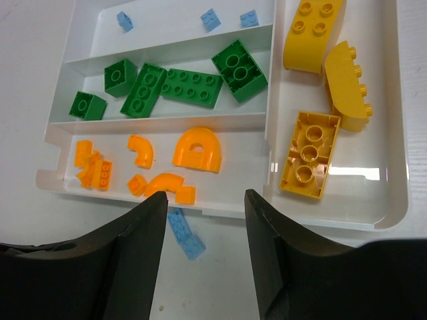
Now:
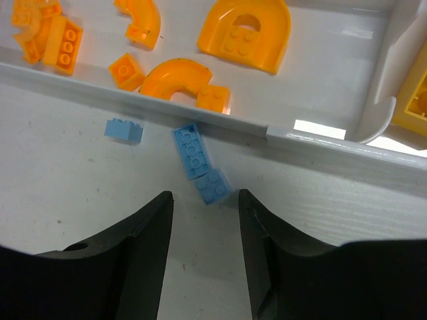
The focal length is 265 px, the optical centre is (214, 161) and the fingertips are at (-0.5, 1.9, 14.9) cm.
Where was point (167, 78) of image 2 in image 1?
[158, 185]
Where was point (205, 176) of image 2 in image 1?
[188, 241]
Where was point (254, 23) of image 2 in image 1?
[201, 146]
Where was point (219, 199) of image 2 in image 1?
[198, 255]
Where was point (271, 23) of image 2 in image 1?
[208, 146]
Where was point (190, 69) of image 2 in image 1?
[170, 178]
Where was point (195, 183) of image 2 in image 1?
[182, 247]
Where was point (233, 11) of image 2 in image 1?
[189, 141]
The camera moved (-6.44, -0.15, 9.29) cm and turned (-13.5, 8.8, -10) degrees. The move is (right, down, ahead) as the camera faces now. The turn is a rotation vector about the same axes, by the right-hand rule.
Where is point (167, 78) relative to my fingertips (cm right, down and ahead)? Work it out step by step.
In image 1: (158, 185)
Lens distortion: small
Without the rotation = (158, 185) rotated by (13.5, -8.8, 10) degrees = (115, 108)
Disparity in x = 115 - 167 = -52 px
Pixels from centre = 115 - 214 = -99 px
Depth = (focal length × move right - pixels from centre × move ahead) / disparity = (265 × (-6.44) - (-99) × 9.29) / (-52) = (-1706.6 - (-919.71)) / (-52) = -786.89 / (-52) = 15.1 cm
Right of the camera = (x - centre x) × depth / focal length = (167 - 214) × 15.1 / 265 = -2.7 cm
Down from the camera = (y - centre y) × depth / focal length = (78 - 161) × 15.1 / 265 = -4.7 cm
From the fingertips = (right, down, depth) - fingertips = (-2.7, -4.7, 15.1) - (-0.5, 1.9, 14.9) = (-2.2, -6.6, 0.2) cm
Would closing now pinch that exact spot? no
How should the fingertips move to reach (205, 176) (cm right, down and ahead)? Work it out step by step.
In image 1: (188, 241)
Lens distortion: small
Without the rotation = (188, 241) rotated by (13.5, -8.8, 10) degrees = (140, 169)
Disparity in x = 140 - 205 = -65 px
Pixels from centre = 140 - 214 = -74 px
Depth = (focal length × move right - pixels from centre × move ahead) / disparity = (265 × (-6.44) - (-74) × 9.29) / (-65) = (-1706.6 - (-687.46)) / (-65) = -1019.14 / (-65) = 15.7 cm
Right of the camera = (x - centre x) × depth / focal length = (205 - 214) × 15.7 / 265 = -0.5 cm
Down from the camera = (y - centre y) × depth / focal length = (176 - 161) × 15.7 / 265 = 0.9 cm
From the fingertips = (right, down, depth) - fingertips = (-0.5, 0.9, 15.7) - (-0.5, 1.9, 14.9) = (0.0, -1.0, 0.8) cm
Would closing now pinch that exact spot? maybe
